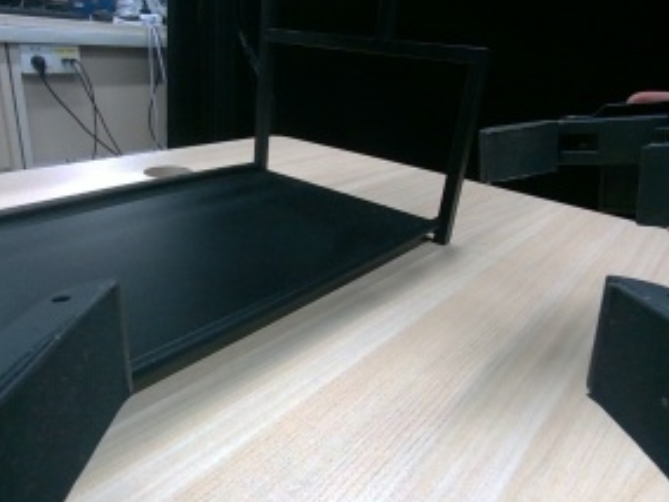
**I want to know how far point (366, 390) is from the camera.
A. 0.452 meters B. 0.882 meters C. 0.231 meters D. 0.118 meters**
C.

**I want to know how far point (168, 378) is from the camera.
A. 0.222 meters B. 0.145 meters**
A.

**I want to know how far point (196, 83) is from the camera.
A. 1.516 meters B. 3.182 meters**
A.

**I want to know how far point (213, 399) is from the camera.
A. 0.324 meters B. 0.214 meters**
B.

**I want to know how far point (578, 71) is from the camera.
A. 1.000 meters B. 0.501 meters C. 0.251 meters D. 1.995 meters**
A.

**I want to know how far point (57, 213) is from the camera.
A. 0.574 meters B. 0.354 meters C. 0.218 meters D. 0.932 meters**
B.

